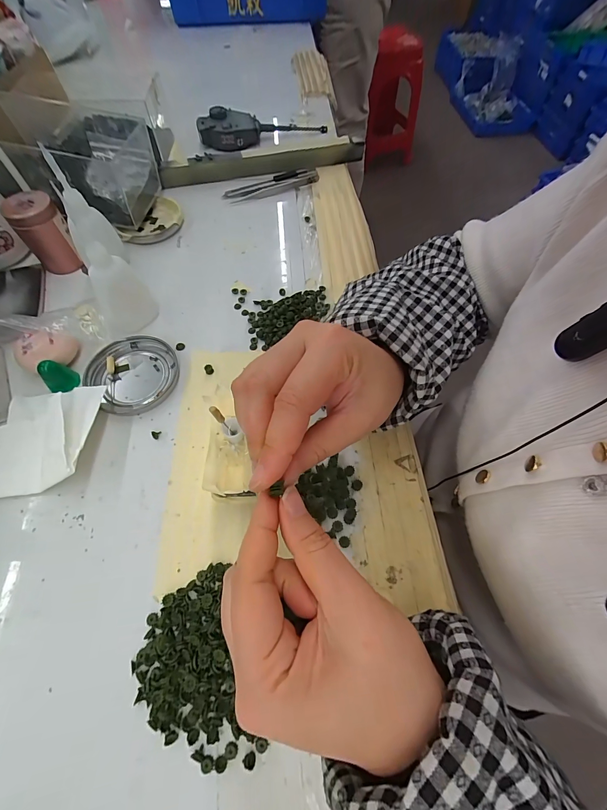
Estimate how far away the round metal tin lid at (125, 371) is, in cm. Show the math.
Endpoints: (82, 376), (179, 376)
Actual span ≈ 8.6 cm
Span in pixels = 179 − 82 = 97 px
Focal length ≈ 330 px
Distance from the camera = focal length × actual span / span in pixels = 330 × 8.6 / 97 = 29.3 cm
